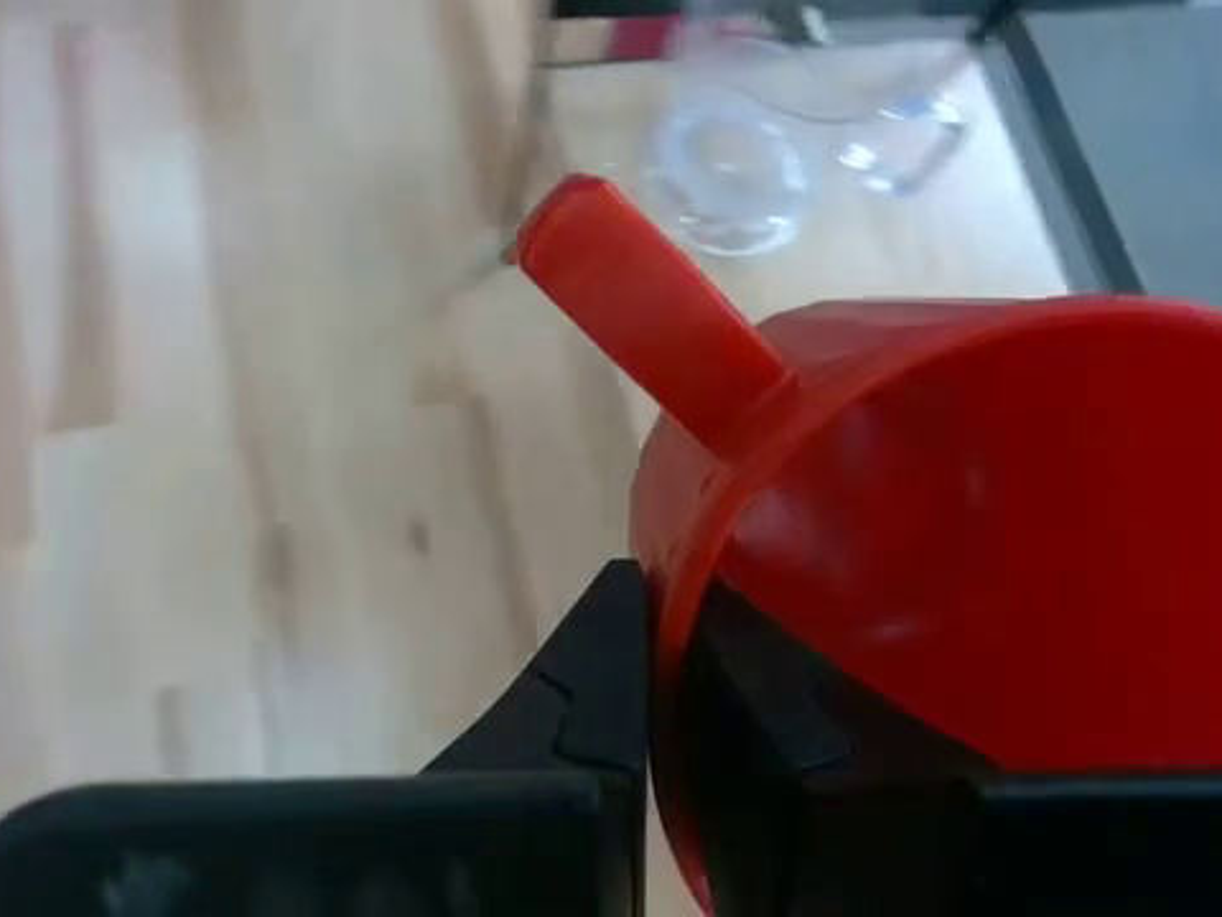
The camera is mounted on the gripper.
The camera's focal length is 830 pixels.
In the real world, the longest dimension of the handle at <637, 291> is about 0.033m.
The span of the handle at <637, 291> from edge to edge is 0.014m.
